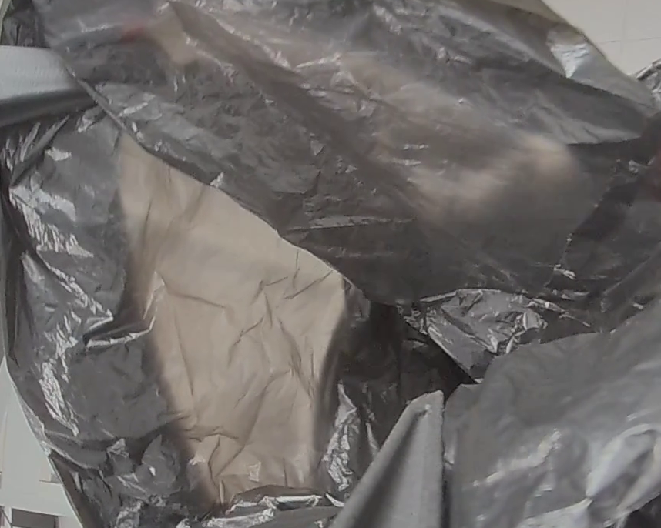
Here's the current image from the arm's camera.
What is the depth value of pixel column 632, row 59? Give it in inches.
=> about 12.7 in
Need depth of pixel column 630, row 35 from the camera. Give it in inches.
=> about 12.9 in
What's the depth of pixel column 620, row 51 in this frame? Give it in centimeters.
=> about 33.7 cm
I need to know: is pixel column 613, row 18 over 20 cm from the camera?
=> yep
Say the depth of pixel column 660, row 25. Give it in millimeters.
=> about 296 mm
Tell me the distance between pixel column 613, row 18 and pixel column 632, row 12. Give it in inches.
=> about 1.0 in
